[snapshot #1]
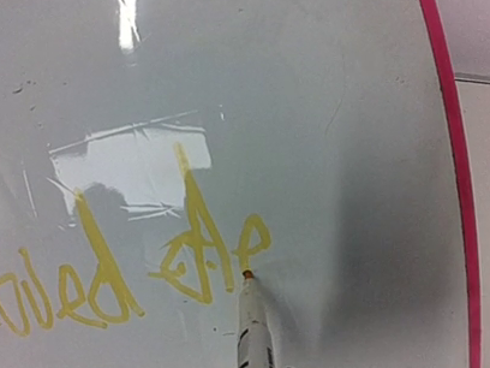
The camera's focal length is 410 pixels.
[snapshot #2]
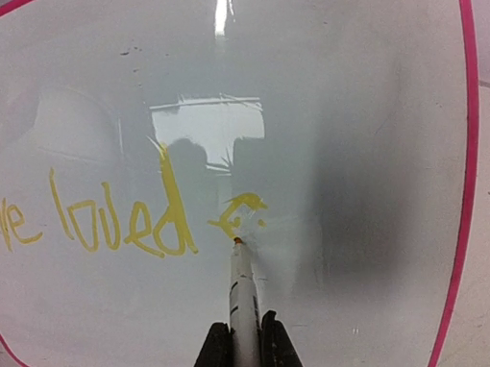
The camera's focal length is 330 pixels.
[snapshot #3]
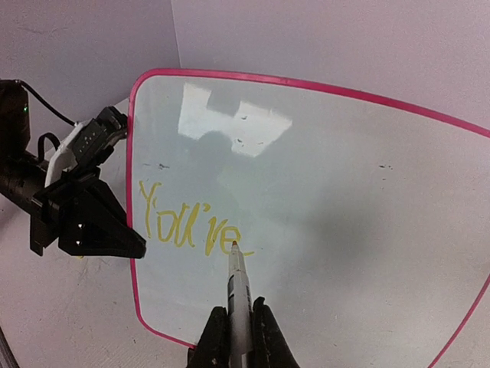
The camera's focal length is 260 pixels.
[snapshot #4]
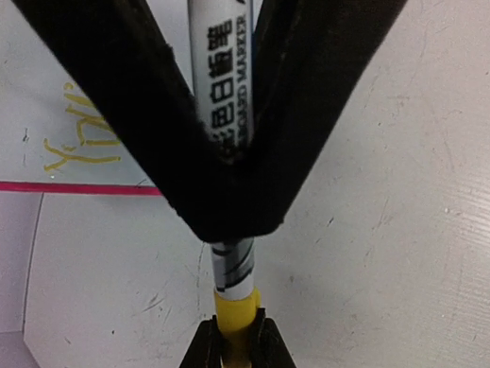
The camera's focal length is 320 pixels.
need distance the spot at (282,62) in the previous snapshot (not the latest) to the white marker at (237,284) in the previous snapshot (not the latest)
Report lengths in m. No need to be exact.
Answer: I'd say 0.55 m.
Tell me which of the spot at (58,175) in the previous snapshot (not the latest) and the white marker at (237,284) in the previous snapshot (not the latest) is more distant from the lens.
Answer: Probably the spot at (58,175) in the previous snapshot (not the latest).
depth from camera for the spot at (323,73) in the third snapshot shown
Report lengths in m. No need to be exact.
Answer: The camera is 0.50 m from the spot at (323,73) in the third snapshot shown.
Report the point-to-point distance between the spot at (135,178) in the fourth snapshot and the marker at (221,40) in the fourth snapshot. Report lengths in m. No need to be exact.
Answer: Estimated: 0.18 m.
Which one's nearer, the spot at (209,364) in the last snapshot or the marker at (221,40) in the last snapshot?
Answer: Looks like the marker at (221,40) in the last snapshot.
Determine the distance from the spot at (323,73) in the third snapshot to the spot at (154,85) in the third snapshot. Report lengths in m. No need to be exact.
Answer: Straight line: 0.42 m.
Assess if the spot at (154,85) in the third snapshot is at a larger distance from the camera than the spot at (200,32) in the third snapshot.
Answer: No
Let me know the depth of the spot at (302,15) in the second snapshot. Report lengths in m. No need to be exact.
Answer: Maybe 0.13 m.
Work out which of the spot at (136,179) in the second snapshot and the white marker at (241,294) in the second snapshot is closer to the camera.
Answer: The white marker at (241,294) in the second snapshot sits closer.
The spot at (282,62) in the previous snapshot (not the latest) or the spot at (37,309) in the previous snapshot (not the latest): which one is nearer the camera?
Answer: The spot at (37,309) in the previous snapshot (not the latest) is in front.
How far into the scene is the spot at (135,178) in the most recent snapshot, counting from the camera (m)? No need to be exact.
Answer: Maybe 0.21 m.
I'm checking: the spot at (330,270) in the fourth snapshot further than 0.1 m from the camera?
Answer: Yes
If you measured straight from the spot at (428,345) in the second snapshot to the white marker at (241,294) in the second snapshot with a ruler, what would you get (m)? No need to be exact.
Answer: Close to 0.18 m.
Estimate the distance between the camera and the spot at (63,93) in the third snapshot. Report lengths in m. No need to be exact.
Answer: The spot at (63,93) in the third snapshot sits about 0.53 m away.
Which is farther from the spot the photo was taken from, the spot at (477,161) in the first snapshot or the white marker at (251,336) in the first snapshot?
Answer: The farther one is the spot at (477,161) in the first snapshot.
